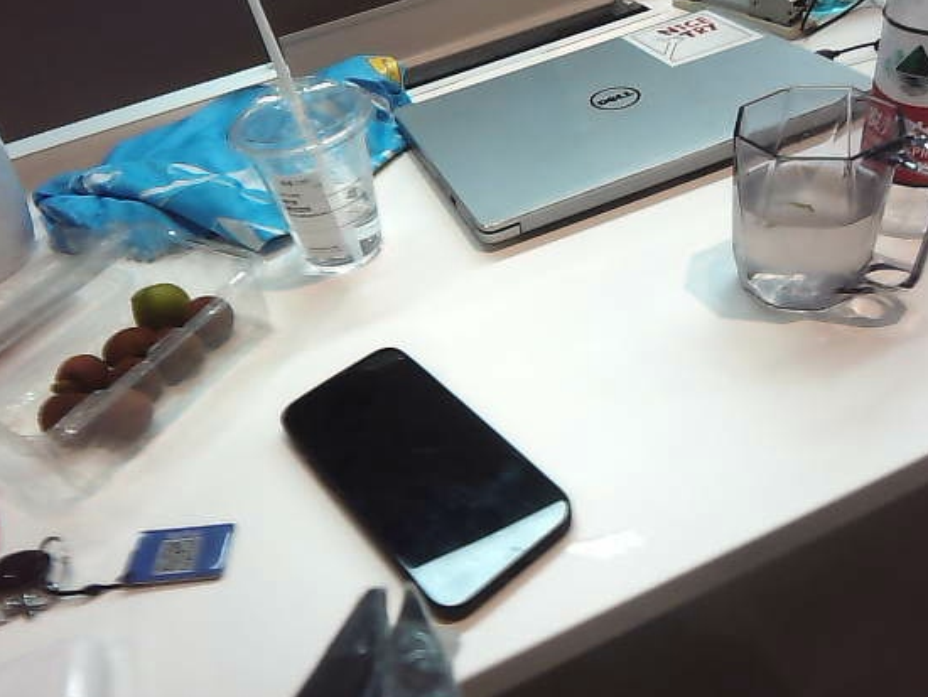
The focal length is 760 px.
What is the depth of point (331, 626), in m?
0.337
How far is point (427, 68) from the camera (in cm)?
81.3
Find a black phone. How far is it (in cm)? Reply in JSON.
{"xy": [424, 476], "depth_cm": 37.9}
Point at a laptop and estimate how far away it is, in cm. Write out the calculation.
Pixel: (604, 117)
Endpoints: (433, 179), (792, 44)
Span in pixels = sqrt((792 - 433)^2 + (179 - 44)^2) = 384 px
Real span ≈ 32.5 cm
Depth = focal length * real span / span in pixels = 760 * 32.5 / 384 = 64.3 cm
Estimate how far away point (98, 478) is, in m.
0.420
